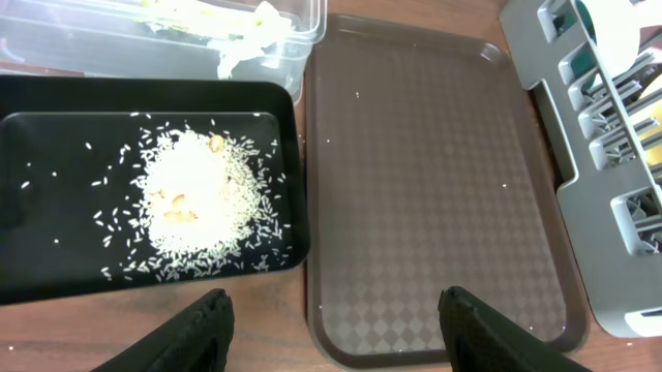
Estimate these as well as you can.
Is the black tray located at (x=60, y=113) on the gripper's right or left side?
left
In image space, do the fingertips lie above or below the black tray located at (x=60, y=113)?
below
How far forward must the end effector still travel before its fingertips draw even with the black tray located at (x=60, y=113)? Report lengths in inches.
9.4 in
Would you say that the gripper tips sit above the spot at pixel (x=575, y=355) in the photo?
yes
